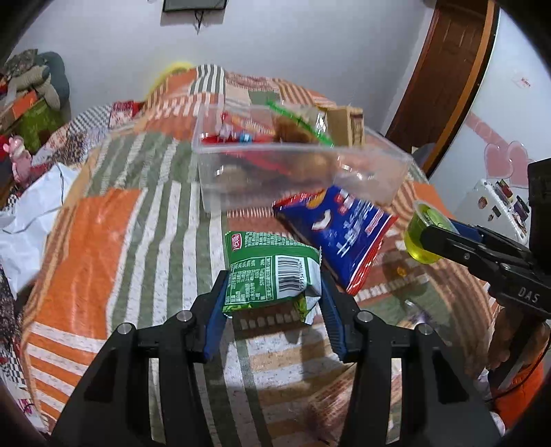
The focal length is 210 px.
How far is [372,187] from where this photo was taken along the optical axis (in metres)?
0.25

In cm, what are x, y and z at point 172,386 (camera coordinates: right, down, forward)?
(-2.9, 4.6, 4.0)

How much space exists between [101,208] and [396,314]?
0.33 m

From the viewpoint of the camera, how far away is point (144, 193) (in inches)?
8.52

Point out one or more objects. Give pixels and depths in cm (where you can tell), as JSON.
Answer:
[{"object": "door", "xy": [444, 76]}, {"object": "clear plastic bin", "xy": [365, 179]}, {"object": "green snack packet", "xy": [270, 272], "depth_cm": 10.0}, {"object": "blue chip bag", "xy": [341, 230], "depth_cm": 16.9}]

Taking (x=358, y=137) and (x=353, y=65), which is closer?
(x=358, y=137)

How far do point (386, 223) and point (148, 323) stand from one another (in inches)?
8.80

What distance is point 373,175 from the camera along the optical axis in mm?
230

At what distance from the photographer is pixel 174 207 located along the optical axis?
0.690 feet

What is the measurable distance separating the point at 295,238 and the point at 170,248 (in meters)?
0.12

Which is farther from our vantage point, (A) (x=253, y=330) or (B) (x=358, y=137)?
(B) (x=358, y=137)

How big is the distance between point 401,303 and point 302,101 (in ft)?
2.20

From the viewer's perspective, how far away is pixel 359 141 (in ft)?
0.97

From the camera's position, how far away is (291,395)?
3.95 inches

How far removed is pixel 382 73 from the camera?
149.6 centimetres

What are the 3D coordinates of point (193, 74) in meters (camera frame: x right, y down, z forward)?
(-0.289, -0.518, 0.566)

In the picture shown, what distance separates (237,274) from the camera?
10.4 centimetres

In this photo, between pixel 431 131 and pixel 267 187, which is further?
pixel 431 131
